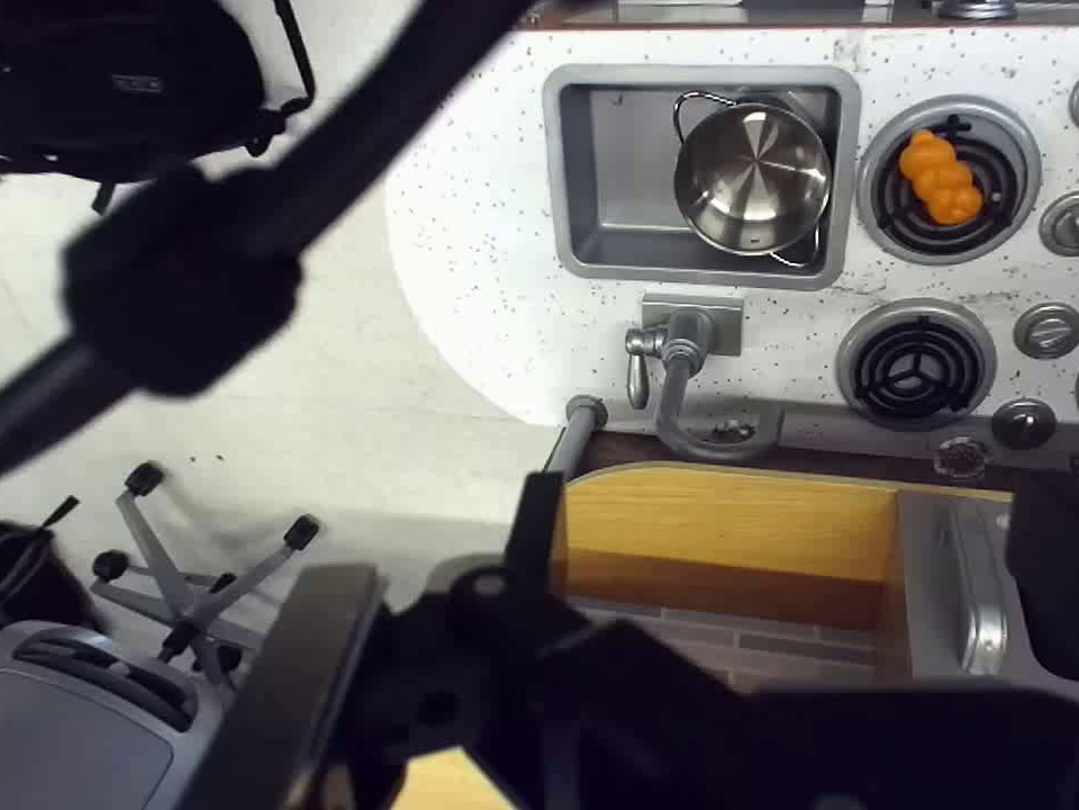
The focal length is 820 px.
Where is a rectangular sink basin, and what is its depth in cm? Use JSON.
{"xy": [624, 234], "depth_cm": 79.8}
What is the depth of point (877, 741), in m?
0.086
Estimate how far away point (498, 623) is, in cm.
10.6
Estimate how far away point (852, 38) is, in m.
0.608
